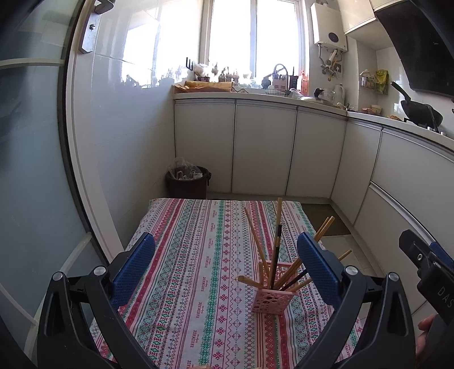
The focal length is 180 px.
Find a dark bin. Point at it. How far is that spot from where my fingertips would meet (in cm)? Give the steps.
Where the fingertips would meet: at (226, 231), depth ≈ 13.1 cm
Dark bin: at (193, 188), depth ≈ 98.0 cm
Forward = object depth − fingertip depth = 98.0 − 13.1 = 84.9 cm
Right of the fingertips ≈ -19.2 cm
Down from the fingertips ≈ -1.8 cm
Total distance = √(forward² + right² + down²) = √(84.9² + (-19.2)² + (-1.8)²) = 87.1 cm
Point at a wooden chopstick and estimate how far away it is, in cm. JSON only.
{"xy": [262, 257], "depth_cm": 31.3}
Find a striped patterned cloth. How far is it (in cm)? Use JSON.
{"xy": [188, 313], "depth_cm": 28.6}
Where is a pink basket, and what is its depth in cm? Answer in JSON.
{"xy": [270, 301], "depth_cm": 26.7}
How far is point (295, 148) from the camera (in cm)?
109.7
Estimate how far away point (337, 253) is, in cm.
80.7
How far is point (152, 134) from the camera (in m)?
0.798
